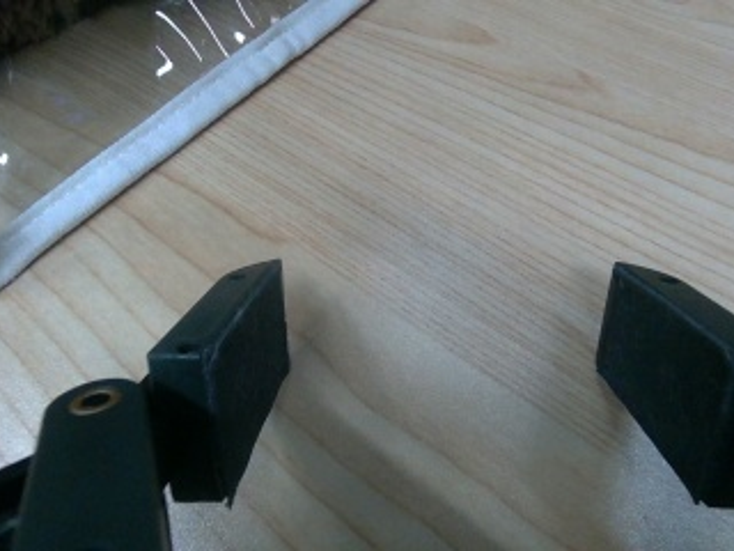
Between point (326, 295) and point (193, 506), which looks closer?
point (193, 506)

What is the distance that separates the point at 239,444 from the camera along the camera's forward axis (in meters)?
0.073

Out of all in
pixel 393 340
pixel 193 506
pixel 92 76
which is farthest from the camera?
pixel 92 76

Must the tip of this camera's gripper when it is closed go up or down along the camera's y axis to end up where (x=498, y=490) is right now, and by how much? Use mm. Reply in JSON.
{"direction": "down", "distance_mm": 35}

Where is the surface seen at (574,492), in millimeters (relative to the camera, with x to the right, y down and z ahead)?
(40, 41, 92)

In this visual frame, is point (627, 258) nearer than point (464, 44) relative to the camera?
Yes

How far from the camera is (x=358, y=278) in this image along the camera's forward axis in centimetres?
11.8

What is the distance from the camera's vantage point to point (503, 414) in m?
0.101

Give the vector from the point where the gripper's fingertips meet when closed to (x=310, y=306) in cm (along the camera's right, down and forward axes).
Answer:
(-2.8, 0.1, 0.4)

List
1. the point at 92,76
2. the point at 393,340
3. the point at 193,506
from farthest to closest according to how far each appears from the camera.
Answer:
the point at 92,76
the point at 393,340
the point at 193,506

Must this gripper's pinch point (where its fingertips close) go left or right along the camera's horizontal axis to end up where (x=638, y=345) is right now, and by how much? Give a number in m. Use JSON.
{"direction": "right", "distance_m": 0.029}

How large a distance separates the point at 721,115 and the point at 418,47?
0.300 ft

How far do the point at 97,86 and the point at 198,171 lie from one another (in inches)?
1.83

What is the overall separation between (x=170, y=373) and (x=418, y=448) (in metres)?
0.054

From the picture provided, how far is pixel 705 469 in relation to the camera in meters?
0.064

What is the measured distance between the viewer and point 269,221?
0.128m

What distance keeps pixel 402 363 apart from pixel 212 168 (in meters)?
0.075

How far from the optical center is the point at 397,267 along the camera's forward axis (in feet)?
0.392

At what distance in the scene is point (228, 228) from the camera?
128mm

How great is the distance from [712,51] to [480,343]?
0.126 m

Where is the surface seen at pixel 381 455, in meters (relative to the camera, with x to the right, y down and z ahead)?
(0.003, 0.036, 0.099)

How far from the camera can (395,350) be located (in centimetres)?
10.9

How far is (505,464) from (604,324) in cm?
3.3

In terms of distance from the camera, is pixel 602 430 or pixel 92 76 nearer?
pixel 602 430

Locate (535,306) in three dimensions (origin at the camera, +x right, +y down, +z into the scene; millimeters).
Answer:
(39, 7, 112)

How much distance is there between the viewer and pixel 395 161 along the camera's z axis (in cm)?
13.5

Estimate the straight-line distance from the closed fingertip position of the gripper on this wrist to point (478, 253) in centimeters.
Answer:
1.9
